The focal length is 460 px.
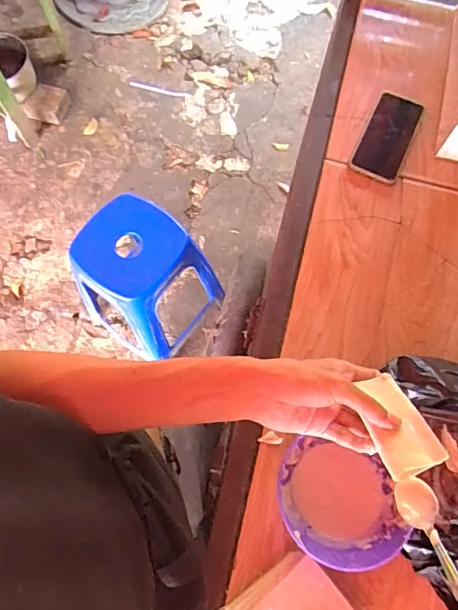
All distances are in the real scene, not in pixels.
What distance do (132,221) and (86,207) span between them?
0.612m

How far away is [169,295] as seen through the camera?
1.548m

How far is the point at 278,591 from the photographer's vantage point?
0.507 metres

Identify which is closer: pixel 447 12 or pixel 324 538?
pixel 324 538

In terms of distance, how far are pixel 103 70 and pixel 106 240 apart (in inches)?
43.88

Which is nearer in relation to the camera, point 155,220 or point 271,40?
point 155,220

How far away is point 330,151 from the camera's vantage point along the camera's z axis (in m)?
0.754

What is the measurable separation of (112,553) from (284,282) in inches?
16.95

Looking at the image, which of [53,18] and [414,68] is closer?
[414,68]

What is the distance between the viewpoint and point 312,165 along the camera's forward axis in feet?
2.507

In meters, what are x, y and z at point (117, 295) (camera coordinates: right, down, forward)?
(-0.264, -0.021, 1.098)

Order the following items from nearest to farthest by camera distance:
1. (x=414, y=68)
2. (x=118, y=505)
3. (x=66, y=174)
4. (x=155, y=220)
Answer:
(x=118, y=505), (x=414, y=68), (x=155, y=220), (x=66, y=174)

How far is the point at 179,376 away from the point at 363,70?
0.688m

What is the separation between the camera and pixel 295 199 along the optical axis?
0.747m

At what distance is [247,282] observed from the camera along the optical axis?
3.632ft

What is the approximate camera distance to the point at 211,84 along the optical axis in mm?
1926

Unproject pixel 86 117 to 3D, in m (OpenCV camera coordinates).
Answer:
(-0.554, -0.728, 1.802)

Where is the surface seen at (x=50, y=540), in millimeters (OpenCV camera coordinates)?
(-111, 147, 289)

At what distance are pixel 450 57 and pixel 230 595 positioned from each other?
0.924 m

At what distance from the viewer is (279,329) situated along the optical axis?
0.648 m

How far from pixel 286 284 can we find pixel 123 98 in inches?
58.79

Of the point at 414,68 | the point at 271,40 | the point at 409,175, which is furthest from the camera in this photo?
the point at 271,40

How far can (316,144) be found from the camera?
77.9 cm
